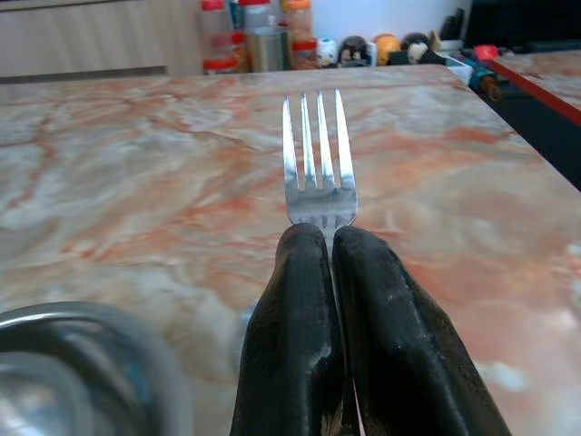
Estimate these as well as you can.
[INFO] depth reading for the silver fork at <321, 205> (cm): 12.1
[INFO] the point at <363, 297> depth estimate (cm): 6.6
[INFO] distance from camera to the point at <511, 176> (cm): 31.6
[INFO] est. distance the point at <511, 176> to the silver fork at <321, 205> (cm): 26.6
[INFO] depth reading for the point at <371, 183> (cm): 32.0
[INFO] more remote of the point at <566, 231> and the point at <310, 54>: point at <310, 54>
